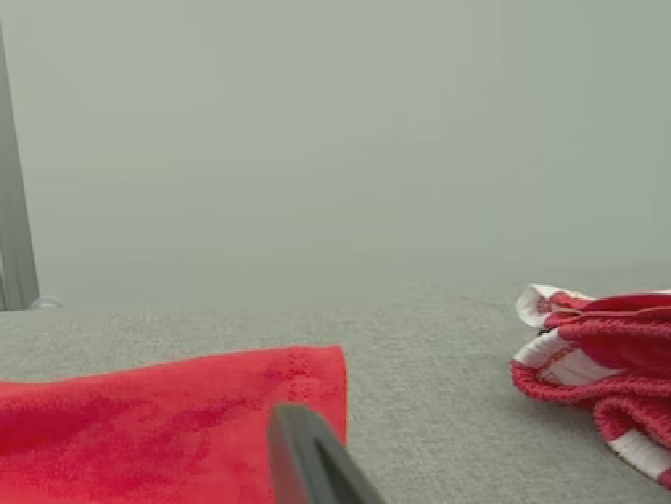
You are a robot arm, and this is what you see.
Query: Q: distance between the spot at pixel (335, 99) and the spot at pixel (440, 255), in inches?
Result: It's about 7.1 inches.
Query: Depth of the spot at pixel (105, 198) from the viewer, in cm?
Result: That's 72.1 centimeters.
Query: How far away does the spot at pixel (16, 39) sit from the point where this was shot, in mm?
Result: Around 654 millimeters.
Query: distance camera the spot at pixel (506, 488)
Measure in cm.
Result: I'd estimate 30.5 centimeters.
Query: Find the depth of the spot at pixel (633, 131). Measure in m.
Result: Somewhere near 0.807 meters.
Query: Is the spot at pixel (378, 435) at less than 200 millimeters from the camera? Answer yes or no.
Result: No.
